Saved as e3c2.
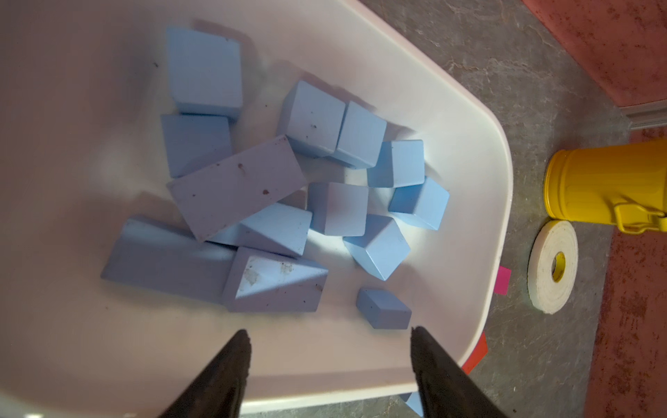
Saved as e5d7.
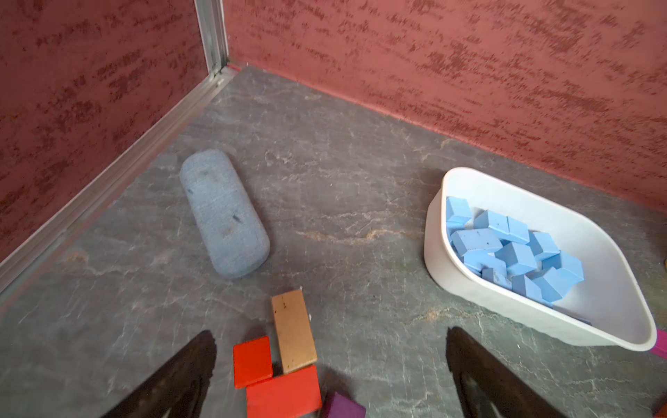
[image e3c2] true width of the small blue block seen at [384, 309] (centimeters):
3
